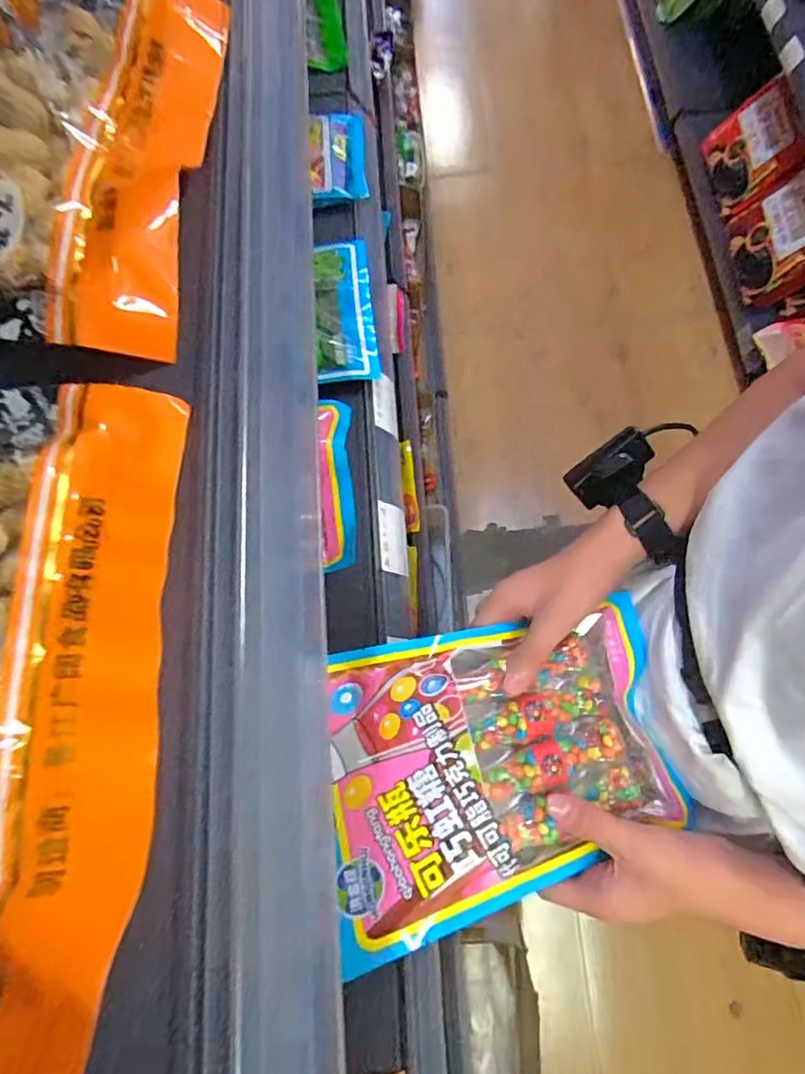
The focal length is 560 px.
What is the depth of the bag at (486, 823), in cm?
39.3
